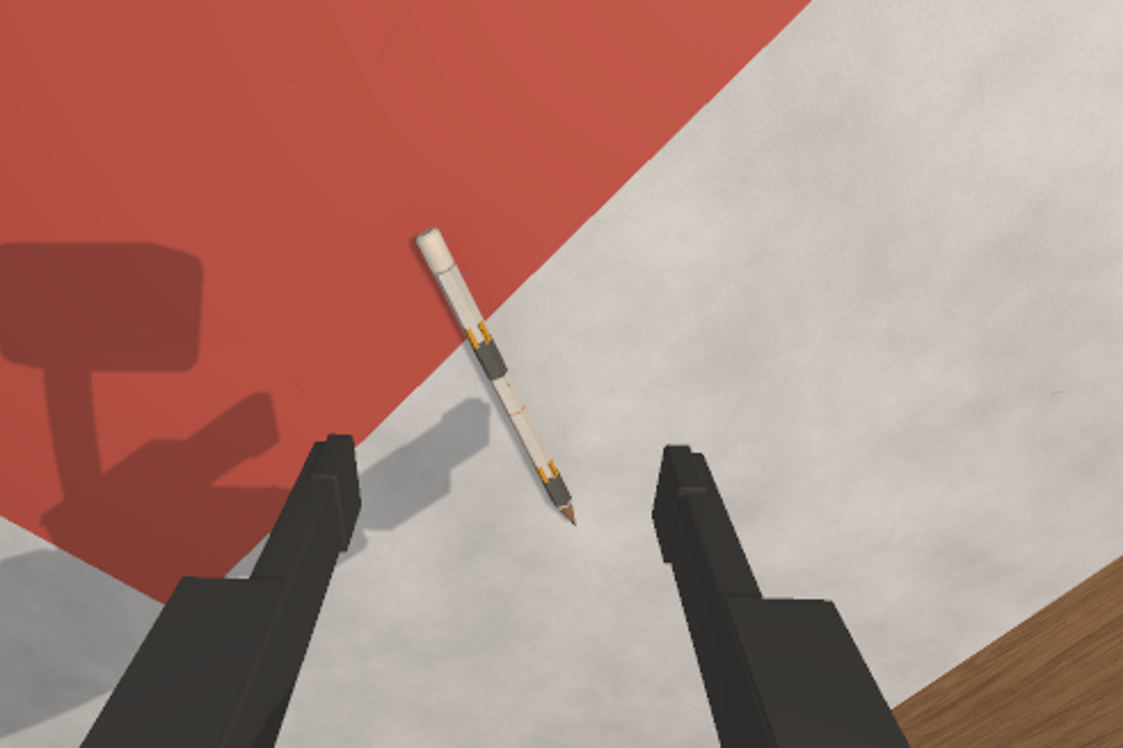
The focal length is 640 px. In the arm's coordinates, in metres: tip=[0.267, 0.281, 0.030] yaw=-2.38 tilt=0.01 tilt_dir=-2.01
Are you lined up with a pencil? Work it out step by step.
Pencil: at (495, 367)
Where the gripper would land: (509, 325)
Error right in the picture ≈ -0.005 m
Error up in the picture ≈ -0.014 m
Picture right, in the arm's axes = (cos(yaw), sin(yaw)) = (cos(-2.38), sin(-2.38)) = (-0.724, -0.690)
Picture up, in the arm's axes = (-sin(yaw), cos(yaw)) = (0.690, -0.724)
Move = error right × picture right + error up × picture up = -0.005 × (-0.724, -0.690) + (-0.014) × (0.690, -0.724) = (-0.006, 0.014) m
Goal = tip + move = (0.267, 0.281) + (-0.006, 0.014) = (0.261, 0.295) m
Length of the move = √((-0.006)² + 0.014²) = 0.015 m
Lined up (within 0.02 m)? 0.015 < 0.02, so yes
